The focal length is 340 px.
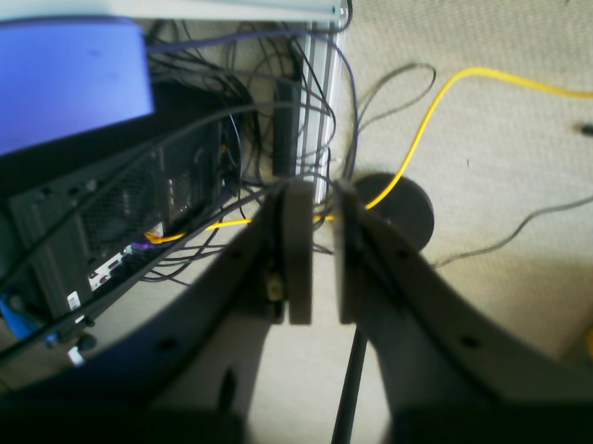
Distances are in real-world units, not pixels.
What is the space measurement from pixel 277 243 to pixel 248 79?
67.5cm

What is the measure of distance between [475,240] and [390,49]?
0.422m

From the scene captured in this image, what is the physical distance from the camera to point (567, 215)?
0.616m

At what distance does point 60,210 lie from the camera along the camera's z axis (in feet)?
1.324

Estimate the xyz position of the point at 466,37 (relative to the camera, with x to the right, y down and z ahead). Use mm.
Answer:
(282, -308, 542)

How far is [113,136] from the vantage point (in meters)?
0.488

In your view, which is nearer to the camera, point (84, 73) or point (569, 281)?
point (84, 73)

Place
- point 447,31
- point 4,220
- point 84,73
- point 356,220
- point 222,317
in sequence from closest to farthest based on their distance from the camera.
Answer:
point 222,317
point 356,220
point 84,73
point 4,220
point 447,31

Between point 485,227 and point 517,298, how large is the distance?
8.08 inches

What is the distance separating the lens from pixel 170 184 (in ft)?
1.883

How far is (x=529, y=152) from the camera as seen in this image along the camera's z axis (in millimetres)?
588

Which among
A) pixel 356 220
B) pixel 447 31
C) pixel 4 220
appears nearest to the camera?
pixel 356 220

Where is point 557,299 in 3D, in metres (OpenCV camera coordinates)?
(0.576, 0.171, 0.703)

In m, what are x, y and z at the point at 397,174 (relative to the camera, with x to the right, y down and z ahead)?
(0.204, -0.095, 0.670)

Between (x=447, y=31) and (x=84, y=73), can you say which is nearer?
(x=84, y=73)

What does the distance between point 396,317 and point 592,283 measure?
33.39 inches

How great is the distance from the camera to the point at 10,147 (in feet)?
0.411

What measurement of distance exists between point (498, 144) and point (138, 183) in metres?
0.613

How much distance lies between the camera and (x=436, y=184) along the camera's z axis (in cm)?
66.8

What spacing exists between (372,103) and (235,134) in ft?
0.936

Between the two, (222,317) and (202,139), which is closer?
(222,317)

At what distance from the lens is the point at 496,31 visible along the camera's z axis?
524 millimetres

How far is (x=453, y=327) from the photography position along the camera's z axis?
0.192 ft
